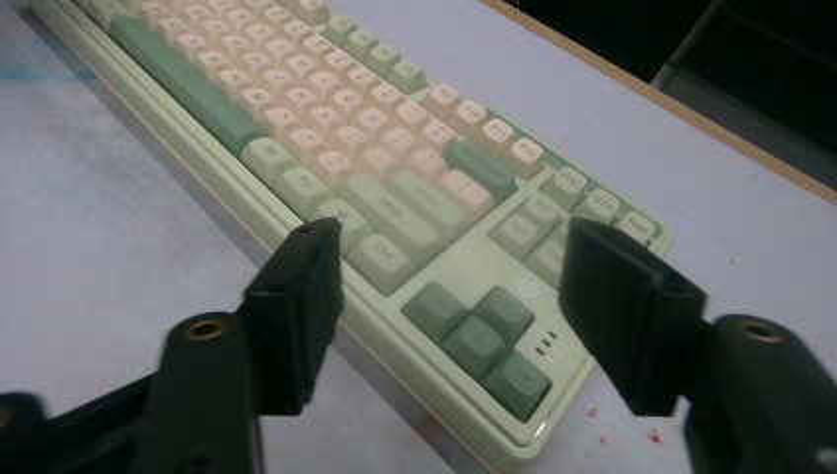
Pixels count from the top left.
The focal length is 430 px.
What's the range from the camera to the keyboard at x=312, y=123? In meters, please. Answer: 0.209 meters
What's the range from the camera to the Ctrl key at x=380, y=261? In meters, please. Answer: 0.163 meters
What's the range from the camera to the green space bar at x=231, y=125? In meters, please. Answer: 0.193 meters
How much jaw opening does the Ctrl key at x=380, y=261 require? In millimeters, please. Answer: 22 millimeters
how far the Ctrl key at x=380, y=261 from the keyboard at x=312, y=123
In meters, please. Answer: 0.088 meters
